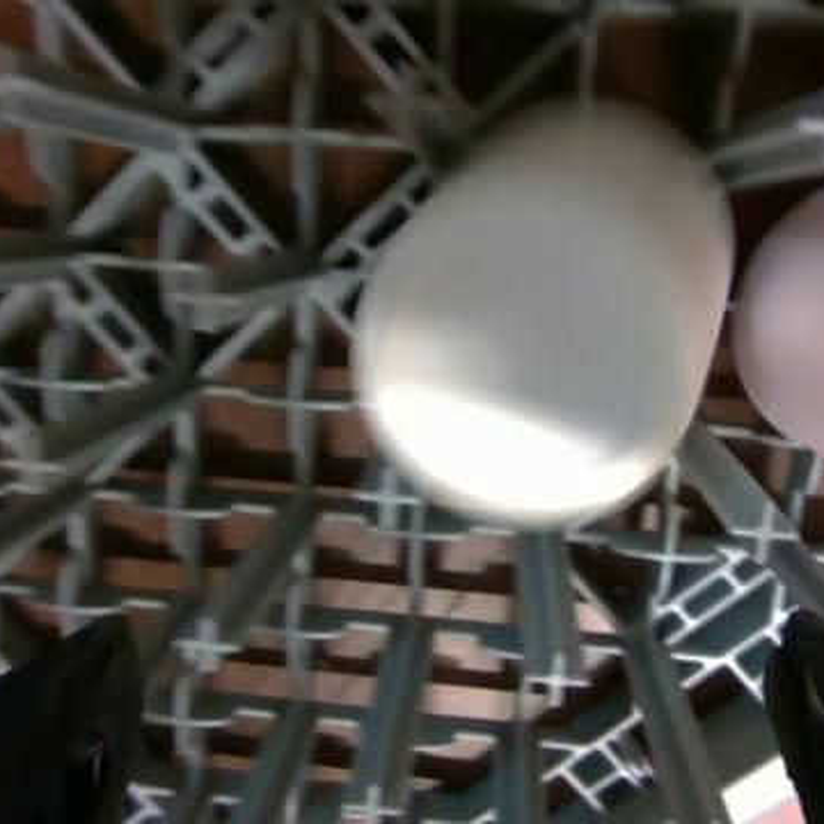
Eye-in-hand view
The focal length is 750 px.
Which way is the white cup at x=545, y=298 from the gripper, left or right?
Right
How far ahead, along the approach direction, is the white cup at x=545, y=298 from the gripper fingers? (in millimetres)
Around 39 mm
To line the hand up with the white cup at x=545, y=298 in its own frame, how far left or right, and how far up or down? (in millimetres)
Right: 16 mm, up: 39 mm
